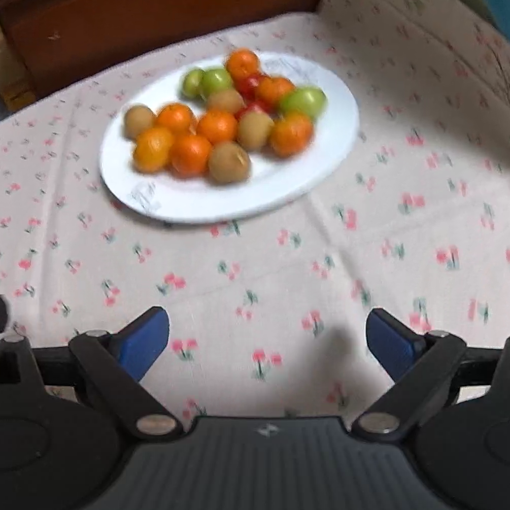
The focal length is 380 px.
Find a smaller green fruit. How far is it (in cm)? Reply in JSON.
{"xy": [191, 81], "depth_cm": 31.0}
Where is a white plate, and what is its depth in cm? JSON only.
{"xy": [166, 198], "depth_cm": 24.5}
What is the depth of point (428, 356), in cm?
8.0
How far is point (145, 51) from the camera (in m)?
0.421
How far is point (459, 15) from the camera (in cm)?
22.5
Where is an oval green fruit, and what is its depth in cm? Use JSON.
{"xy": [307, 99], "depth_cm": 26.2}
